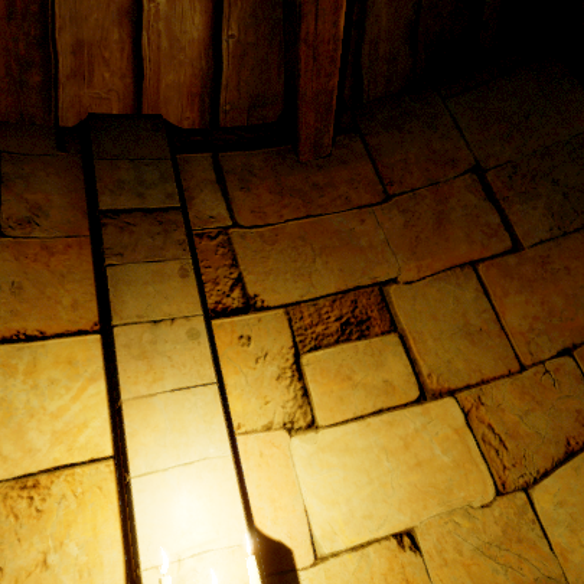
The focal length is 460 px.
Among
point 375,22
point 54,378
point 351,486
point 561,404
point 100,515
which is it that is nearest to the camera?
point 100,515

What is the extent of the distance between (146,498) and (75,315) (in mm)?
1009

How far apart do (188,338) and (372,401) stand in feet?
3.50

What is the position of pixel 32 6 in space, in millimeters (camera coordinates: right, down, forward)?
(-1299, -1425, 2273)

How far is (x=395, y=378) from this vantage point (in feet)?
8.63

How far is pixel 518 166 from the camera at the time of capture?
308 centimetres

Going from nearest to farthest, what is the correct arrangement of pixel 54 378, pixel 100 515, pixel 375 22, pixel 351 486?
pixel 100 515, pixel 54 378, pixel 351 486, pixel 375 22

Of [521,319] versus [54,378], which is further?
[521,319]

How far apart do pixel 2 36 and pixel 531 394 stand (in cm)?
339

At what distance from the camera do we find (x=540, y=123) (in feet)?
10.3

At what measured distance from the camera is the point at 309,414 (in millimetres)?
2485

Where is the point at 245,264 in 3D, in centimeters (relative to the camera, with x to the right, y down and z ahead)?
(-29, -17, 283)

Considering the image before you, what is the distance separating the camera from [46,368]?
2.22 meters

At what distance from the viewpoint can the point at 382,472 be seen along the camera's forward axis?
7.89ft

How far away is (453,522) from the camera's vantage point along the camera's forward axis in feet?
7.64

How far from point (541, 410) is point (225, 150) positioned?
2.53m

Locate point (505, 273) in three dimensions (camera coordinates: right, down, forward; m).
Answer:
(1.29, -0.11, 2.84)

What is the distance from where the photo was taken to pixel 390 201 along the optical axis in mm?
3132

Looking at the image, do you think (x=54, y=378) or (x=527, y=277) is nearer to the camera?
(x=54, y=378)

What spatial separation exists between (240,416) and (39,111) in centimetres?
221

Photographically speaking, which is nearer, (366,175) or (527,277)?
(527,277)

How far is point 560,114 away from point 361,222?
1496 millimetres

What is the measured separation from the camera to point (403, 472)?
7.92 feet
